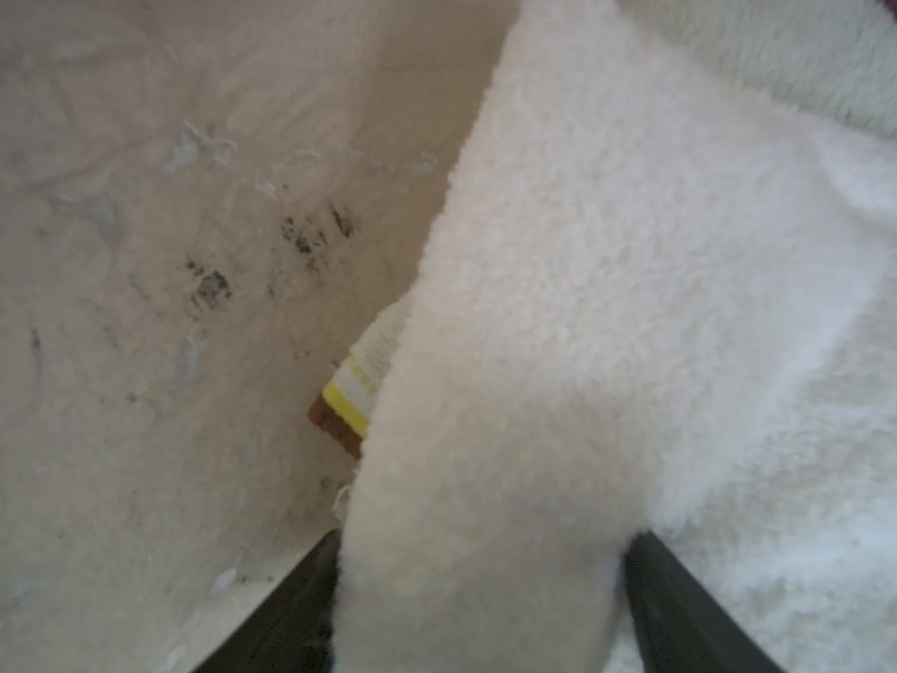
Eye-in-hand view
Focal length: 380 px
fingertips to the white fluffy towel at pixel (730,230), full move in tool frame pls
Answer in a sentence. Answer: To land the fingertips on the white fluffy towel at pixel (730,230), translate the gripper 49 mm to the right, 72 mm up and 15 mm forward.
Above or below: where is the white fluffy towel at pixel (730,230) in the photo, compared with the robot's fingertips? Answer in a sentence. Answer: The white fluffy towel at pixel (730,230) appears above the robot's fingertips in the photo.
